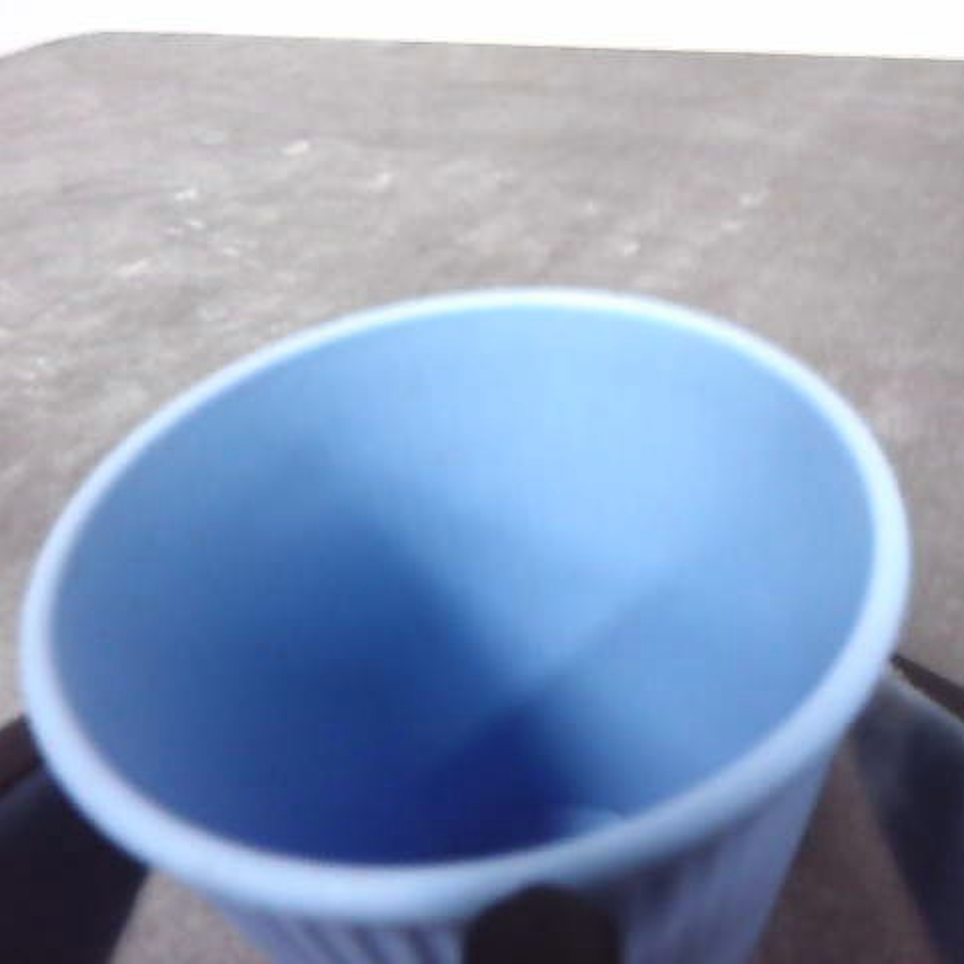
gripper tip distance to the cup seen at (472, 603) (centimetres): 1.2
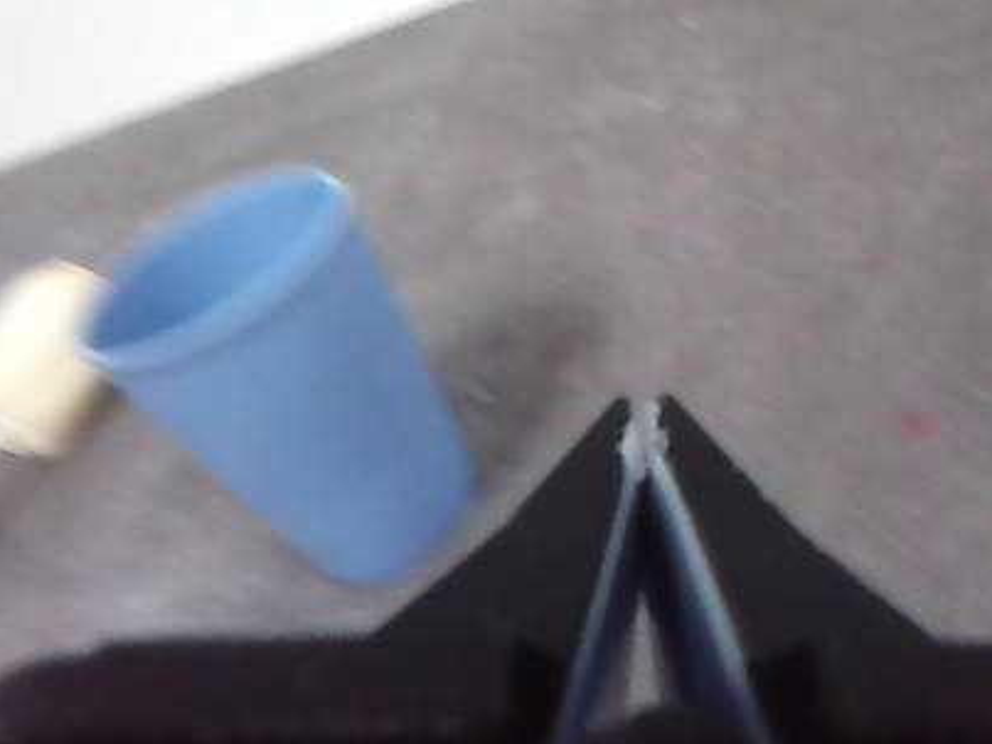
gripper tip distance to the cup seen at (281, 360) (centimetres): 18.5
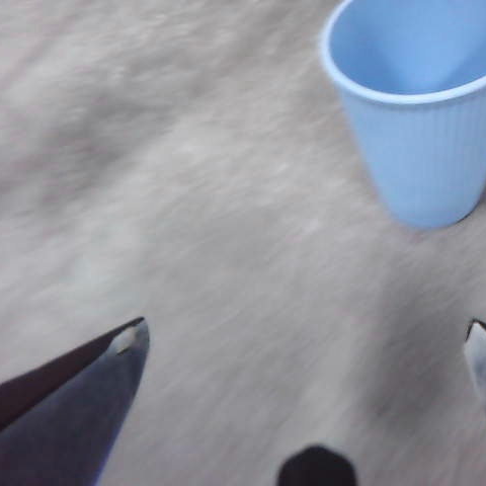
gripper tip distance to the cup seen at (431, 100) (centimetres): 9.1
